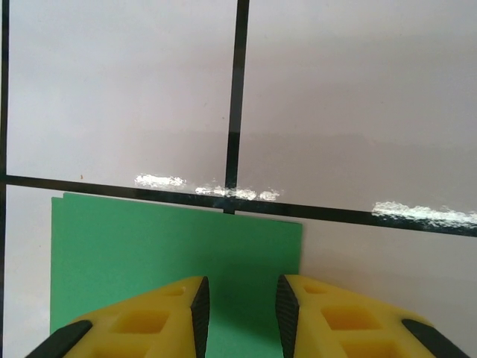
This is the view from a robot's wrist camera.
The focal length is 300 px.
Q1. Robot: what's my move to the green sheet at (118, 249) in my own frame, on all axes? Give it in centimeters. Roughly is fine. Answer in a sentence.
A1. Getting the fingertips onto the green sheet at (118, 249) requires moving 5 centimeters left, 0 centimeters up and 2 centimeters forward.

